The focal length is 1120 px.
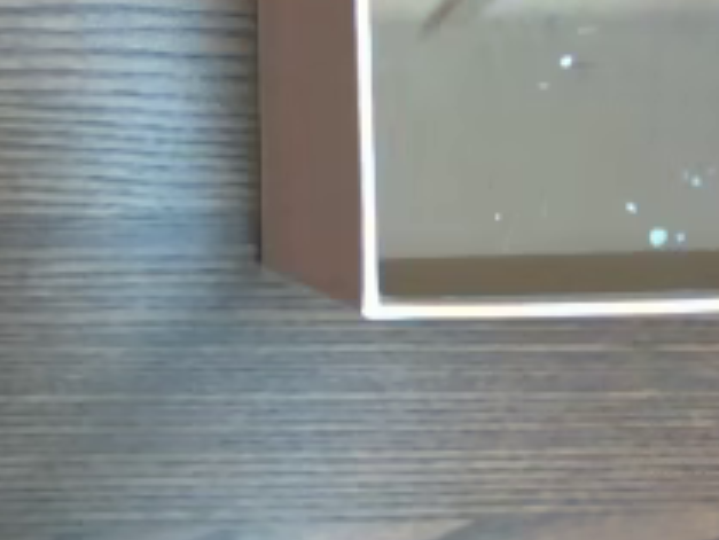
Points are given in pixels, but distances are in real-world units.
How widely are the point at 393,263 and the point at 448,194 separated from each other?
28mm

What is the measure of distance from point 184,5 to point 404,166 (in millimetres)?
77

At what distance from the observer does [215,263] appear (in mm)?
315

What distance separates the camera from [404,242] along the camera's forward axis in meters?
0.329

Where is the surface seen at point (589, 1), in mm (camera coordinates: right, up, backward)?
(62, 76, -337)

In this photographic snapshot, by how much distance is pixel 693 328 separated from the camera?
1.163 ft

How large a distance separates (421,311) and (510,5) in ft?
0.449

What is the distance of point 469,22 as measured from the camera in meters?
0.329

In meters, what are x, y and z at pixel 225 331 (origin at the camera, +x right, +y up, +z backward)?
(-0.038, -0.018, -0.318)

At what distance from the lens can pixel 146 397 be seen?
0.313 meters

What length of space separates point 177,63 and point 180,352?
0.267 ft

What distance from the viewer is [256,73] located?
31.5 centimetres

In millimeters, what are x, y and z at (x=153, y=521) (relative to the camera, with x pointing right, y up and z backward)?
(-59, -72, -316)

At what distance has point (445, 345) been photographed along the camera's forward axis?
0.336 meters

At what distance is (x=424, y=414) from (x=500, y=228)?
5.7cm

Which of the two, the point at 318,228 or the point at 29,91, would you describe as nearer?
the point at 318,228

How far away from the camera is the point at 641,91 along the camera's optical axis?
34.3cm

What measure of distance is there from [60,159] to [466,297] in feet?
0.416

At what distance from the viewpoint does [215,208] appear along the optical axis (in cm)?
31.4
